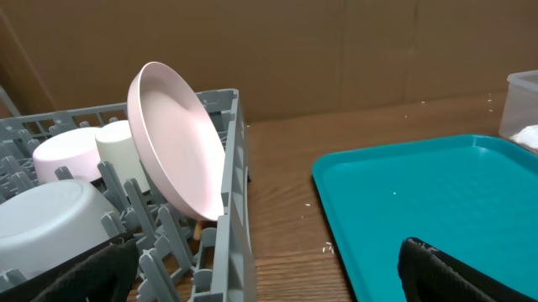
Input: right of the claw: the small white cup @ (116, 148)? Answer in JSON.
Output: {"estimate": false}
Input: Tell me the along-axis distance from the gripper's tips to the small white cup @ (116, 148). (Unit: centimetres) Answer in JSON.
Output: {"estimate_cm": 23.2}
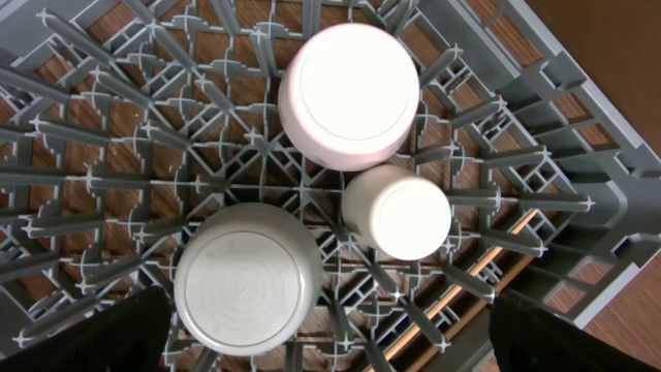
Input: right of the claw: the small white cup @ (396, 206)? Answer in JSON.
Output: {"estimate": true}
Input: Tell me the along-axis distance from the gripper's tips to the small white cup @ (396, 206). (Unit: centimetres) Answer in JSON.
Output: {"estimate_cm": 12.4}
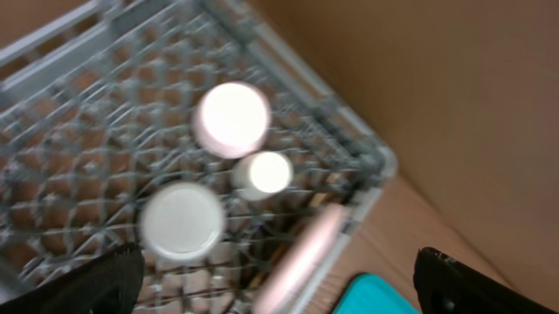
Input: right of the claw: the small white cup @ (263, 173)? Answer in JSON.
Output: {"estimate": false}
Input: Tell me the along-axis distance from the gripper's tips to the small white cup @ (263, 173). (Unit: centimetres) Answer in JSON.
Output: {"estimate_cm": 26.7}
